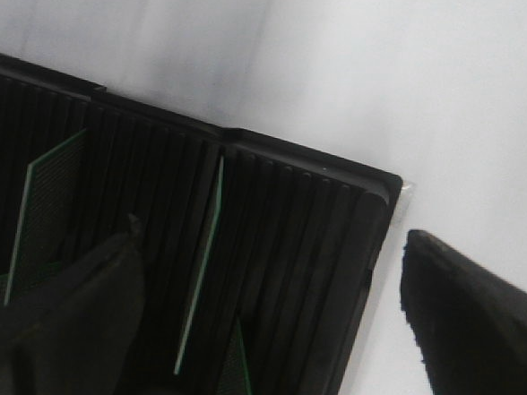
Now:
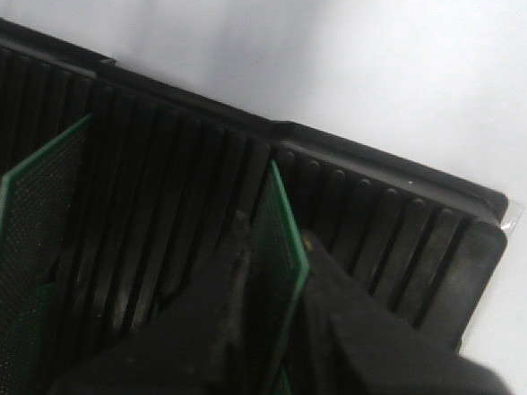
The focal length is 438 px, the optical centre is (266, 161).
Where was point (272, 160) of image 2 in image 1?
[221, 156]
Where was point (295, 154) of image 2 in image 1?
[237, 151]
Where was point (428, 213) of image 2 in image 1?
[333, 189]
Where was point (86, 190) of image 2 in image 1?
[84, 186]
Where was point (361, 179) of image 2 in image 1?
[285, 167]
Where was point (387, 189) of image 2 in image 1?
[303, 173]
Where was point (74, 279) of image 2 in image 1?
[77, 256]
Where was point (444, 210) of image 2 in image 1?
[343, 186]
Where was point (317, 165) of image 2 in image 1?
[253, 157]
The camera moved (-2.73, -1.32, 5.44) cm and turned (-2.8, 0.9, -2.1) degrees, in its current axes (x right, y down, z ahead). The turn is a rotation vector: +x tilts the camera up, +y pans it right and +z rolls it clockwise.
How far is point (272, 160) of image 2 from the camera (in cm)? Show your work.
In image 1: (221, 156)
Lens distortion: small
Corrected for the turn = (221, 156) rotated by (2.8, -0.9, 2.1) degrees = (215, 133)
Shift in x = 215 − 272 = -57 px
Pixels from centre = 215 − 266 = -51 px
Depth = (focal length × move right − pixels from centre × move ahead) / shift = (438 × (-2.73) − (-51) × 5.44) / (-57) = (-1195.74 − (-277.44)) / (-57) = -918.3 / (-57) = 16.1 cm
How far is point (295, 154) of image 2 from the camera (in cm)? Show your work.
In image 1: (237, 151)
Lens distortion: small
Corrected for the turn = (237, 151) rotated by (2.8, -0.9, 2.1) degrees = (231, 128)
Shift in x = 231 − 295 = -64 px
Pixels from centre = 231 − 266 = -35 px
Depth = (focal length × move right − pixels from centre × move ahead) / shift = (438 × (-2.73) − (-35) × 5.44) / (-64) = (-1195.74 − (-190.4)) / (-64) = -1005.34 / (-64) = 15.7 cm
